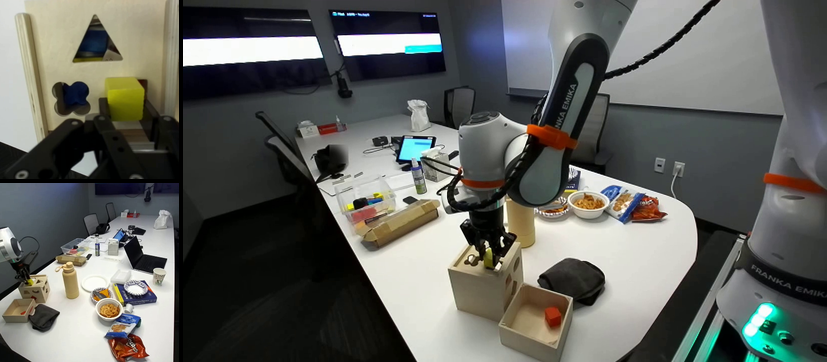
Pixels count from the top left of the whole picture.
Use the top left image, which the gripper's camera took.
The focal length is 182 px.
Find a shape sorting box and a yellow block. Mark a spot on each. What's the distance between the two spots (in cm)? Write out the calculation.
Shape sorting box: pixel (140, 37), depth ≈ 16.5 cm
Yellow block: pixel (125, 100), depth ≈ 15.9 cm
Difference across the image ≈ 5.9 cm
Depth difference = 16.5 - 15.9 = 0.6 cm
Straight-line distance = sqrt(difference across the image^2 + depth difference^2) = sqrt(5.9^2 + 0.6^2) = 5.9 cm
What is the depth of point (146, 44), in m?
0.166
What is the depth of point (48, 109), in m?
0.195
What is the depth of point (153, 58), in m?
0.169
